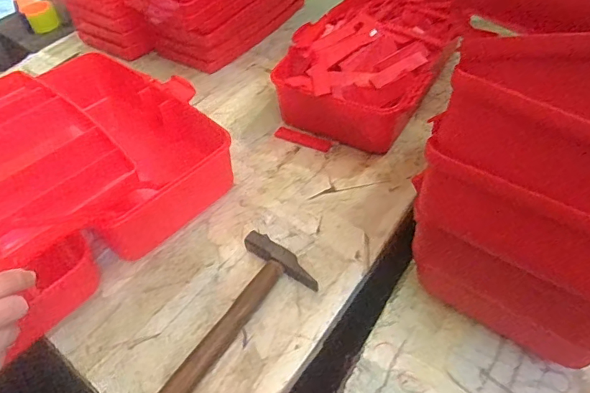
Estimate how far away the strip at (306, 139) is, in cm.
67.3
